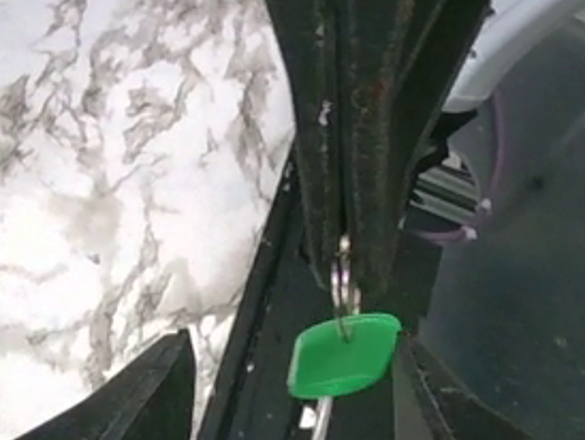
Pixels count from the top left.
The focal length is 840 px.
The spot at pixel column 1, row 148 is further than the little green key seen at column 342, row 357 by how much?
43.7 cm.
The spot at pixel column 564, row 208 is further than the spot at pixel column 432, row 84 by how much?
56.6 cm.
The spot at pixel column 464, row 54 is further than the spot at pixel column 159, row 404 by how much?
7.5 cm.
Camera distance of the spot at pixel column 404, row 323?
65.3 cm.
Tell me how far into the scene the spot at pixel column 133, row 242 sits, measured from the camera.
61.5 cm.
